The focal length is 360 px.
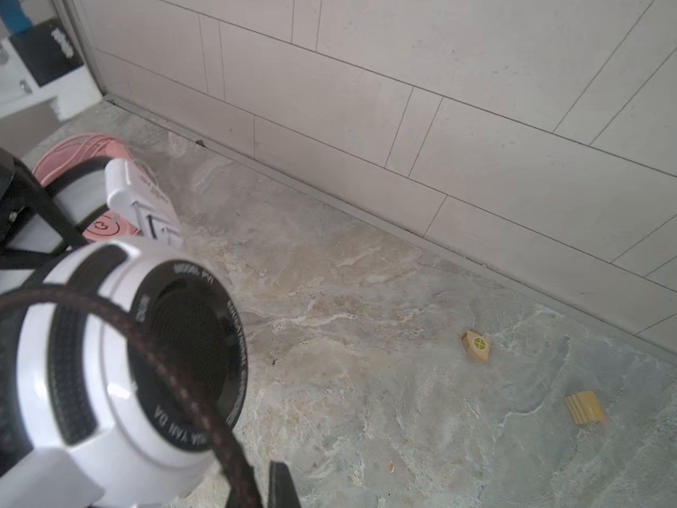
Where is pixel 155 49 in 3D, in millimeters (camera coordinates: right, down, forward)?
(-326, -339, 602)

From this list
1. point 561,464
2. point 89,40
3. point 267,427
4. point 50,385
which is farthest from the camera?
point 89,40

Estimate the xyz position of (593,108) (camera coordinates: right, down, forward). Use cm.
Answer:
(24.9, -13.5, 43.9)

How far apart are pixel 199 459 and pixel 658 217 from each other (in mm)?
553

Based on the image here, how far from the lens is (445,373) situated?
494 mm

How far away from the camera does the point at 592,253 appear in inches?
21.56

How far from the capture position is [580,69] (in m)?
0.42

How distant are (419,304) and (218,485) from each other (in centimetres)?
34.9

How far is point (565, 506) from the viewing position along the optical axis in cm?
43.7

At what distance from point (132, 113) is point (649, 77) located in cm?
74.8

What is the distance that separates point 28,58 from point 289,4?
37.1 cm

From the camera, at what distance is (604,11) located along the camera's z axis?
1.272ft

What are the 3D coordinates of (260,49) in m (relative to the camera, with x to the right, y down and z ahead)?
(-0.119, -0.279, 0.532)

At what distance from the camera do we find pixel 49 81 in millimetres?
187

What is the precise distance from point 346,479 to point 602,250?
423 millimetres

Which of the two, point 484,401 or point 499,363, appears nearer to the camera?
point 484,401

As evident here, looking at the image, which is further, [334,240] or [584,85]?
[334,240]

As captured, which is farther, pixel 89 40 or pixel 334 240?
pixel 89 40

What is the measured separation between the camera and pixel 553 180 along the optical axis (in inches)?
19.86

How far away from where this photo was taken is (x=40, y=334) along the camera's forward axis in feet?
0.29

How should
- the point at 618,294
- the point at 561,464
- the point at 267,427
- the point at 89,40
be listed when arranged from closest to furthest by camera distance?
the point at 267,427 < the point at 561,464 < the point at 618,294 < the point at 89,40

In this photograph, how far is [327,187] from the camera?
2.155 ft

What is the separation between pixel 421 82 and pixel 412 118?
0.145 ft
